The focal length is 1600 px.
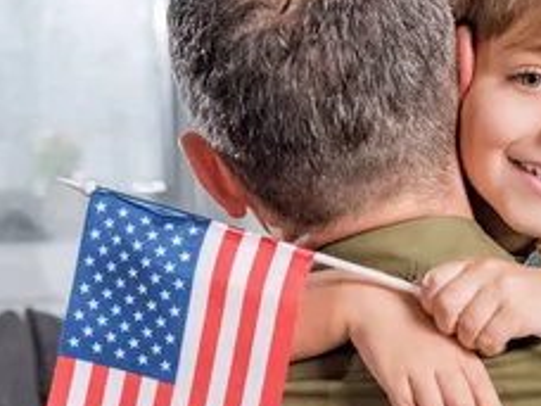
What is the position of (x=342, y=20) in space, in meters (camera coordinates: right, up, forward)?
(0.04, 0.10, 0.84)

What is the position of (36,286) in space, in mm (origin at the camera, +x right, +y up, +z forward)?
(-488, -174, 3349)

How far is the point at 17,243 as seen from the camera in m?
3.33

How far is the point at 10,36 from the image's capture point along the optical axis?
130 inches

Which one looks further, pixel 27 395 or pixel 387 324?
pixel 27 395

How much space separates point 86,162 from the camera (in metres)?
3.41

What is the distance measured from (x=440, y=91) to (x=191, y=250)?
173mm

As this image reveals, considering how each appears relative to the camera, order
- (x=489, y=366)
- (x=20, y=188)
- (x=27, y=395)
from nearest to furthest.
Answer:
(x=489, y=366) < (x=27, y=395) < (x=20, y=188)

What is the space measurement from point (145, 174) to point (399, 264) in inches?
104

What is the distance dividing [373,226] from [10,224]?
8.15 ft

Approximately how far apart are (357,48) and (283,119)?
0.05m

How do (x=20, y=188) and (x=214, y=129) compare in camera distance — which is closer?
(x=214, y=129)

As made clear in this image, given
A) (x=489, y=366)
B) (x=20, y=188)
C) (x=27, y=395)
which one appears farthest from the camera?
(x=20, y=188)

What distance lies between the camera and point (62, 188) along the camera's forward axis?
3368 mm

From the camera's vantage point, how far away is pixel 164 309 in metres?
0.94

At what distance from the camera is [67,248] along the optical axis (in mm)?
3386

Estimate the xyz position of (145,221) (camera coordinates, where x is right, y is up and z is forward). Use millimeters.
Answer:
(-73, -11, 938)

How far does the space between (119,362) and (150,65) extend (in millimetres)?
2573

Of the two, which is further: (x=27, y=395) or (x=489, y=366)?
(x=27, y=395)

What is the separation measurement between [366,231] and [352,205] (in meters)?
0.02

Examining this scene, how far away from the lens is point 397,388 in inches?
32.8

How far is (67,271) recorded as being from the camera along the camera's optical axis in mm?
3380

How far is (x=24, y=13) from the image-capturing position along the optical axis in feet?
10.9
